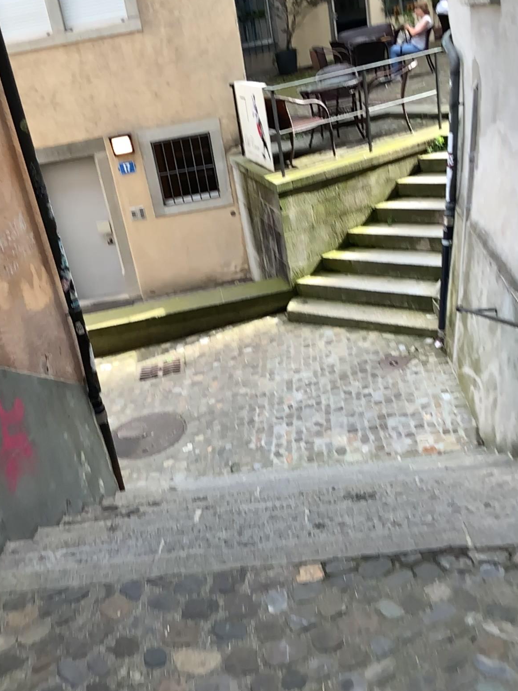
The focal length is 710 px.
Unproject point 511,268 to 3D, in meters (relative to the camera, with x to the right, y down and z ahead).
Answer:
(1.52, -0.46, 4.30)

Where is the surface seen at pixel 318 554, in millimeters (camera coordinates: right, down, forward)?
(190, 669, 2302)

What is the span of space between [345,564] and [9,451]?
1.77 metres

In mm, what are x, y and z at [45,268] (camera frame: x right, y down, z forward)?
(-1279, -461, 4198)

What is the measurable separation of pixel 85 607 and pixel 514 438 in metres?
2.95

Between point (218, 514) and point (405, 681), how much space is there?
4.62 feet

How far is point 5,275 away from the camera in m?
3.60

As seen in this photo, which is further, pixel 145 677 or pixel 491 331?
pixel 491 331

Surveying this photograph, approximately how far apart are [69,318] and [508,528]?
3.12 m

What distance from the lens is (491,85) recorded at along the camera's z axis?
14.1 ft

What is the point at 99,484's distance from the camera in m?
4.58

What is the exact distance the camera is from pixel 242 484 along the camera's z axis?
373cm

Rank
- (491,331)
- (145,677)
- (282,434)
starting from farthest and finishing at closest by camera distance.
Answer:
(282,434) > (491,331) > (145,677)

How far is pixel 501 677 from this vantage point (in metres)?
1.78

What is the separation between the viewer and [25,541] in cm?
296

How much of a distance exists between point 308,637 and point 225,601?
11.7 inches

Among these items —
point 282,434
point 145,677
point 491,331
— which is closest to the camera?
point 145,677

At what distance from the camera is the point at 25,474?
3442 mm

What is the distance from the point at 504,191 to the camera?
14.1 feet

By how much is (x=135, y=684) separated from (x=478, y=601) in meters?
0.97

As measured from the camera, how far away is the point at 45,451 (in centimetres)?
376

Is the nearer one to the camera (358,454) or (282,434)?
(358,454)
